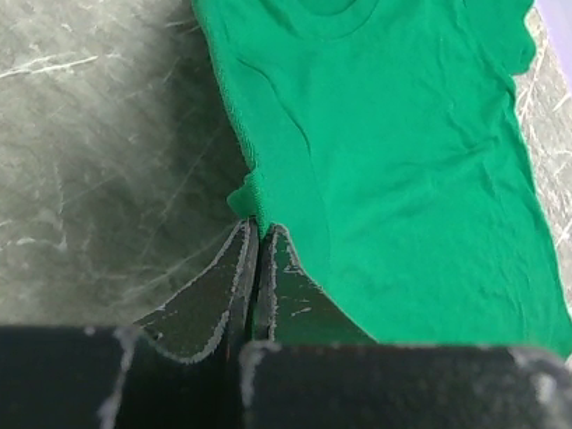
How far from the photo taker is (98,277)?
29.8 centimetres

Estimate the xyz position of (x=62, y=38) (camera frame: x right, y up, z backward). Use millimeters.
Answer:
(-117, 92, -280)

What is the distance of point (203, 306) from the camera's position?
3.55 inches

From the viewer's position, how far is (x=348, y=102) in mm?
412

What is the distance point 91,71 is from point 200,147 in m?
0.08

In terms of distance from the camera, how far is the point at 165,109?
322mm

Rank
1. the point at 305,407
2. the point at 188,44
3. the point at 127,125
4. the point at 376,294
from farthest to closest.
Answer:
the point at 376,294, the point at 188,44, the point at 127,125, the point at 305,407

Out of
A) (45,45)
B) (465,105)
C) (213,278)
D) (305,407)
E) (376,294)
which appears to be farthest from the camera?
(465,105)

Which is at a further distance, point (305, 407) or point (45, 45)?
point (45, 45)

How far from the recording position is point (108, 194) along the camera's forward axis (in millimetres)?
300

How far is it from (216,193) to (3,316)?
0.450ft

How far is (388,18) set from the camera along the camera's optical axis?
0.44 meters

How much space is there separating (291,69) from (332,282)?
0.507 ft

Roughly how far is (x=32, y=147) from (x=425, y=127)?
1.058ft

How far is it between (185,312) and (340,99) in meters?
0.34

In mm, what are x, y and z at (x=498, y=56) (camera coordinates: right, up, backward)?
(212, 158, -532)

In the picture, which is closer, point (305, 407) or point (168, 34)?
point (305, 407)

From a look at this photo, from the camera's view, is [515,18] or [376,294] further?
[515,18]

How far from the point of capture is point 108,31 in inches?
11.65

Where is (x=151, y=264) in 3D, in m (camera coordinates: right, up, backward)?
(-0.077, -0.029, -0.319)

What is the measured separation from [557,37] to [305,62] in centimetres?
46.0

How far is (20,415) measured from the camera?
0.03 meters

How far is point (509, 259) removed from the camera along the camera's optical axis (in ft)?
1.80
